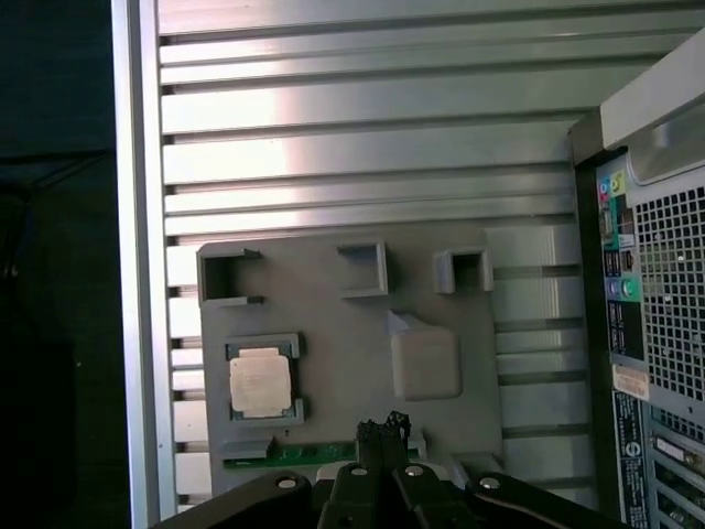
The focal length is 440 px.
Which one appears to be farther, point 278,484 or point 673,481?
point 673,481

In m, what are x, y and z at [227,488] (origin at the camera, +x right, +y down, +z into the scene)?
(-0.092, 0.163, 0.324)

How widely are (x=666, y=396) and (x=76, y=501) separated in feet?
4.668

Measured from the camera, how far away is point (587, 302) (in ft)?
1.014

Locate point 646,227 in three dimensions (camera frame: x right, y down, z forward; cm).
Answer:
(18.0, -2.6, 26.3)

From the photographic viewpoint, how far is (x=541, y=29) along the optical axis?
0.332 meters

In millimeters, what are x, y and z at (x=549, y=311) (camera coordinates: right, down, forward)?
(149, 31, 328)

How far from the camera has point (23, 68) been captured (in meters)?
1.239

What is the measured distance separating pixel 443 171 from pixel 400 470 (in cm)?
25.3

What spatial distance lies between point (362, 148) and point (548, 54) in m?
0.159

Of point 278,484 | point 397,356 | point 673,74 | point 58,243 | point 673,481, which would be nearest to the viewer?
point 278,484

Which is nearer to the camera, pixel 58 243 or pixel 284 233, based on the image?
pixel 284 233

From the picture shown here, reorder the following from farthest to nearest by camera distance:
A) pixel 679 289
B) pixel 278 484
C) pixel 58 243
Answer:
pixel 58 243 → pixel 679 289 → pixel 278 484

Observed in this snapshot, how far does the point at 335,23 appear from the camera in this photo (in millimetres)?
338

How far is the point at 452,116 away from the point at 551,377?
21.2 cm

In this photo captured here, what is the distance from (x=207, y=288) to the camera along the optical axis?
0.966ft

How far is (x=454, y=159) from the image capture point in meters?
0.332

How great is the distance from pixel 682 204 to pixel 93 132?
138.3 cm

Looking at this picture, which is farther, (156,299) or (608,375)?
(156,299)

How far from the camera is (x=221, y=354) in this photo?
1.033 feet

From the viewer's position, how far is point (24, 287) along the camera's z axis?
3.954 feet

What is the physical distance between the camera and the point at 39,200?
3.983 ft

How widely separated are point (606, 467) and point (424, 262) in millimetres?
194
